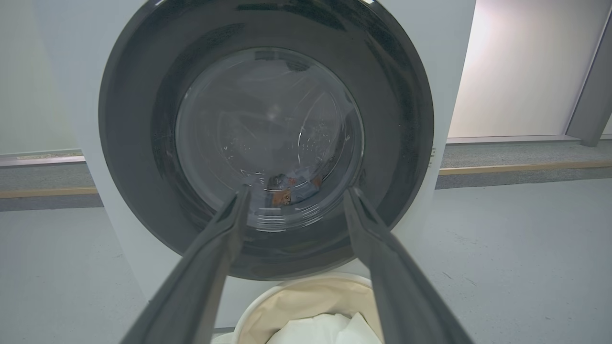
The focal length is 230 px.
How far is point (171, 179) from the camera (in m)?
0.37
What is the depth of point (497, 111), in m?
1.28
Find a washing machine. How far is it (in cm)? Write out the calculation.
Pixel: (281, 96)
Edge pixels: (87, 163), (440, 163)
Apparent size = 440 - 87 = 353 px
Real size ≈ 57.4 cm
Distance from the camera = focal length · real size / apparent size = 230 · 57.4 / 353 = 37.4 cm
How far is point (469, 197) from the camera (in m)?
1.07
